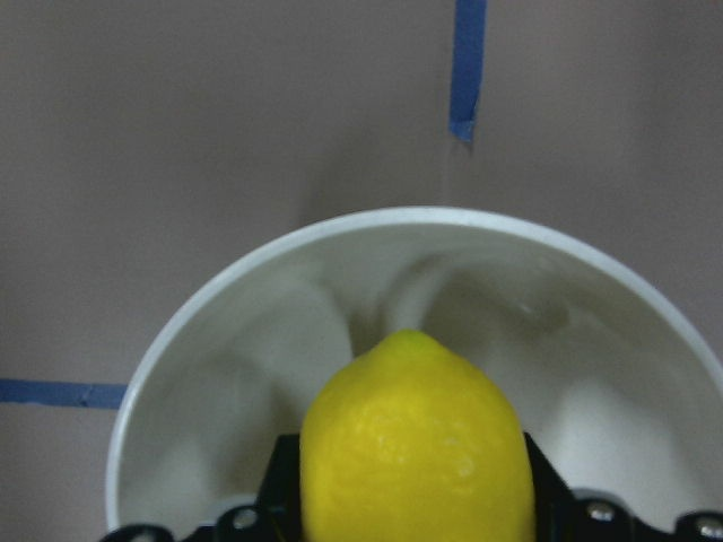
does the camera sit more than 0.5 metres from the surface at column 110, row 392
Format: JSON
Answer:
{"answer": false}
